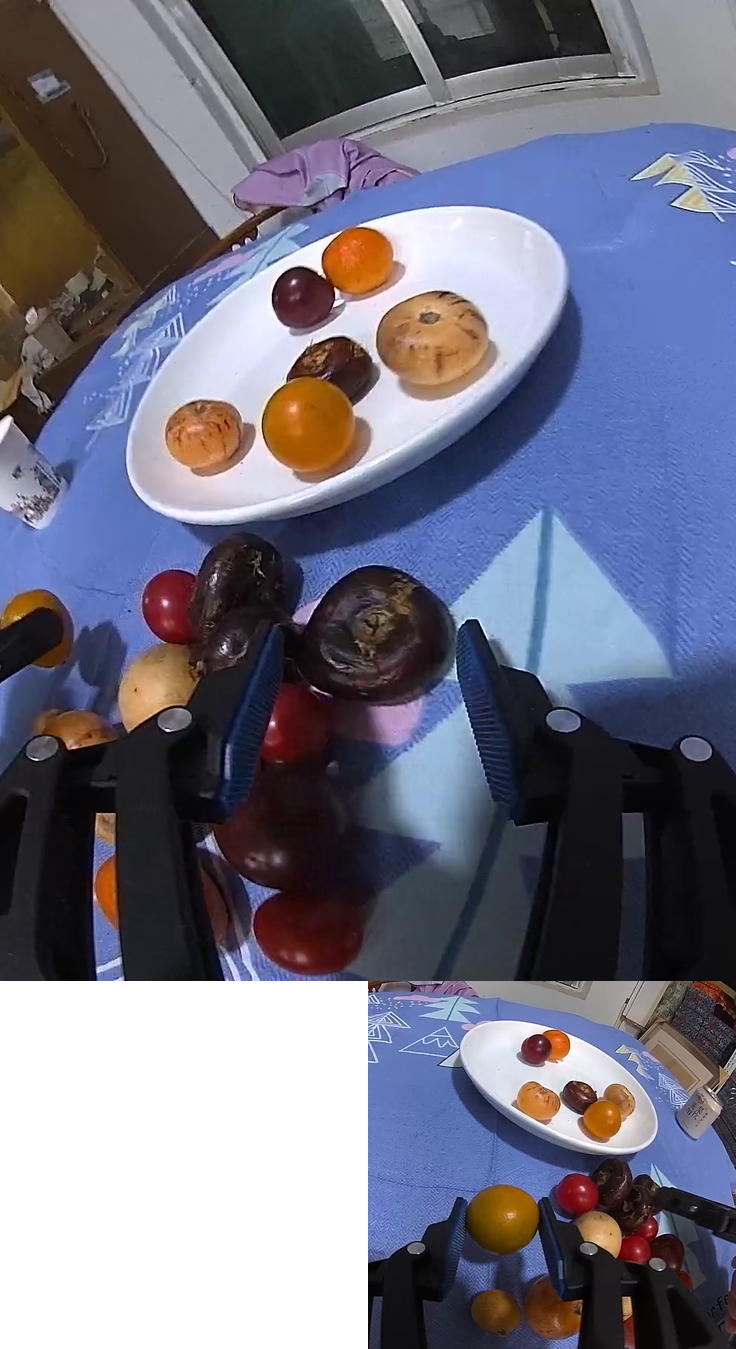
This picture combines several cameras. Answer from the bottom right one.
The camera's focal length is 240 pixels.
Distance (the blue tablecloth at [372, 1163], the yellow-orange fruit at [502, 1219]) ... 12 centimeters
distance from camera to the can at [698, 1113] ... 36 centimeters
the point at [666, 1059] z distance from camera ... 124 centimeters
camera depth of the yellow-orange fruit at [502, 1219] ... 10 centimeters
the blue tablecloth at [372, 1163]/the white plate at [497, 1075] farther from lens ... the white plate
the point at [393, 1263] z-depth ... 6 centimeters
